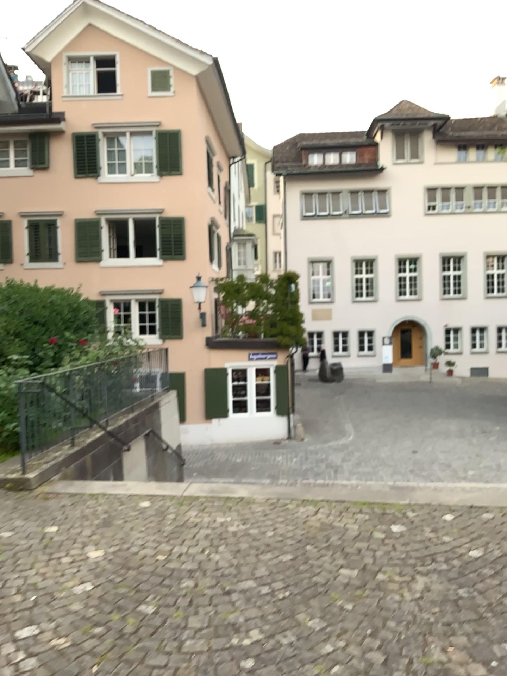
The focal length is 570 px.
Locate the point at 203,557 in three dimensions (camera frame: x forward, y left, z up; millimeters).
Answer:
(3801, 342, -1477)

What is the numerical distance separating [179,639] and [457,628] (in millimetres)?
1421

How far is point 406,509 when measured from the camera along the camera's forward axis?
4.64m

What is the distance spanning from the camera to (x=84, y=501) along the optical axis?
16.0 ft

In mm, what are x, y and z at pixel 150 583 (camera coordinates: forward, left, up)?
(3428, 627, -1491)

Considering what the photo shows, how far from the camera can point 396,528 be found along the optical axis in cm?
426

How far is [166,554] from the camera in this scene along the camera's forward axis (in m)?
3.83

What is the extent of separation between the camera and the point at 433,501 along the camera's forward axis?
4.78 m

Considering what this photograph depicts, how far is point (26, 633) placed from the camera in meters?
2.90

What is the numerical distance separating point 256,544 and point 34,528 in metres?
1.71

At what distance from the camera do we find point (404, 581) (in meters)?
3.46

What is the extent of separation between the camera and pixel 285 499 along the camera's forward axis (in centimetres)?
492

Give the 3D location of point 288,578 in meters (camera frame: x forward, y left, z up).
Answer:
(3.51, -0.20, -1.49)

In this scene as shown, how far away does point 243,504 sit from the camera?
4832 mm
